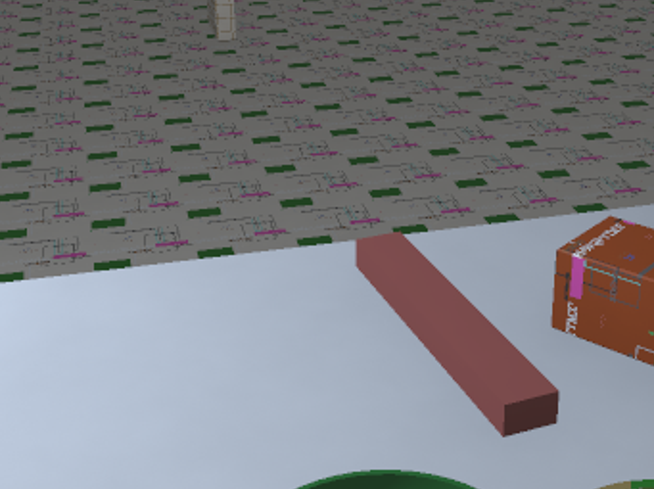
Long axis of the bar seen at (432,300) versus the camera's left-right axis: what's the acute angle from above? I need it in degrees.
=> About 70°
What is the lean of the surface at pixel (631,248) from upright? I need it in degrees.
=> About 90°
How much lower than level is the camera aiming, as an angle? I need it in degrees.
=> About 26°
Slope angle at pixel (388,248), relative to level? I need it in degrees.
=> About 0°
